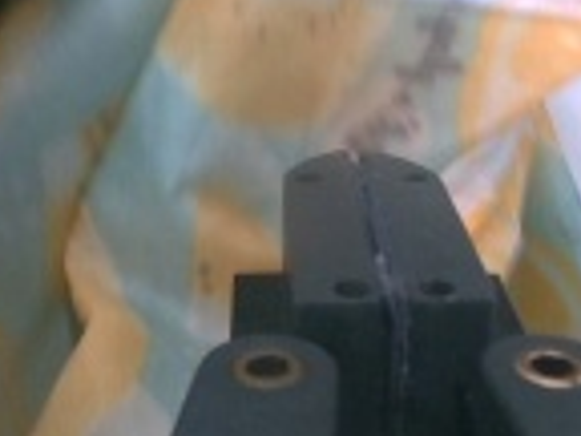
* **lens-to-point (300, 377) distance:** 7.0 cm
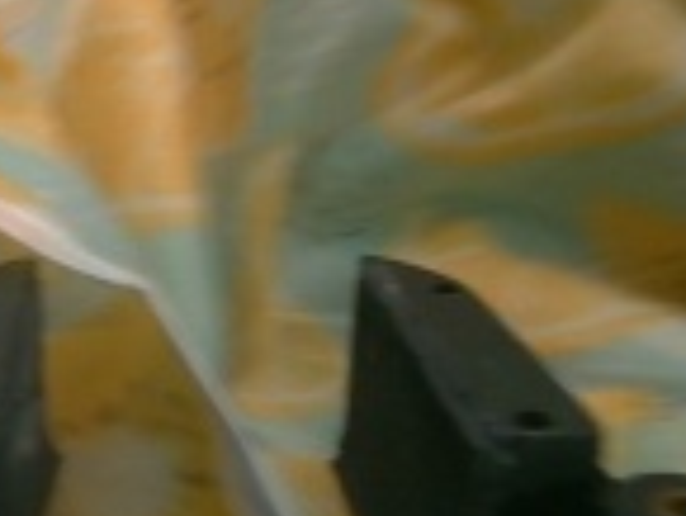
* **lens-to-point (68, 163) distance:** 11.5 cm
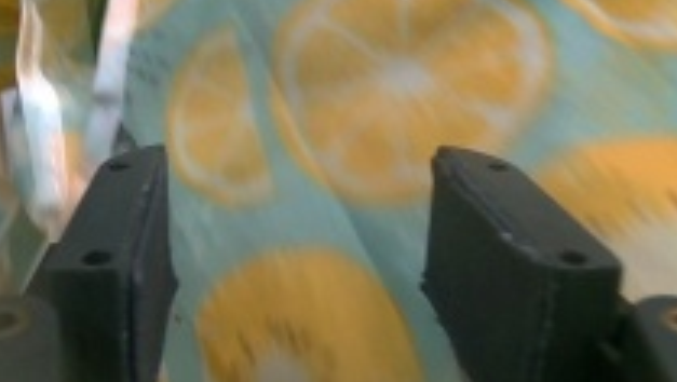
* **lens-to-point (105, 237) distance:** 7.1 cm
